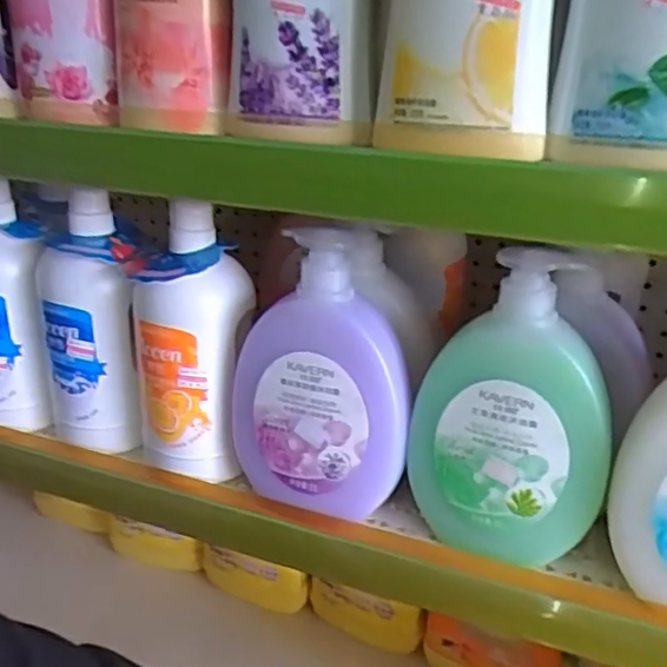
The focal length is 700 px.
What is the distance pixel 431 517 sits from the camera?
0.531m

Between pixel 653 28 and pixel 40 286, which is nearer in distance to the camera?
pixel 653 28

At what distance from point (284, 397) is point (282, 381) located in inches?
0.51

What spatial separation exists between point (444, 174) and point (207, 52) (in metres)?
0.208

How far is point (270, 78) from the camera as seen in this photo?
1.462 feet

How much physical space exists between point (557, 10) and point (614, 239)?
0.146 metres

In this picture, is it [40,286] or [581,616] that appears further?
[40,286]

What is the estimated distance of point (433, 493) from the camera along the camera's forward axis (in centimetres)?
51.9

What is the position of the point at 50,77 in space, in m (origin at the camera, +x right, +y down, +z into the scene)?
(-0.207, -0.187, 0.511)

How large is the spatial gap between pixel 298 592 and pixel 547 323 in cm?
55.0

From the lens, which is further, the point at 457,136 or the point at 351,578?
the point at 351,578

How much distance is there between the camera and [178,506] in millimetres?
570

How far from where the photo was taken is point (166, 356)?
53.7 cm

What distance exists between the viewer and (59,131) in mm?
486

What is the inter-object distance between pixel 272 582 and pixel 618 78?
2.313 ft

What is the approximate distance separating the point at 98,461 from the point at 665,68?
0.507m

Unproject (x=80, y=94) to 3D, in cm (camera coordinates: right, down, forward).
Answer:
(-18.7, -17.7, 51.8)

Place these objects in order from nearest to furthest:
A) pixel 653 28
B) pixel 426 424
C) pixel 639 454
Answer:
1. pixel 653 28
2. pixel 639 454
3. pixel 426 424

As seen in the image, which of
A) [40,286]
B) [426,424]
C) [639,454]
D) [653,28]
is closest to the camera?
[653,28]

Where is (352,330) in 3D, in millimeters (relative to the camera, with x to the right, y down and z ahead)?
(13, -2, 484)

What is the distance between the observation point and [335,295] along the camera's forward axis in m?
0.487

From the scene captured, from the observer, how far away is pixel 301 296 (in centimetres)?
49.7

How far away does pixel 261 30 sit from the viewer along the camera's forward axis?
0.459m
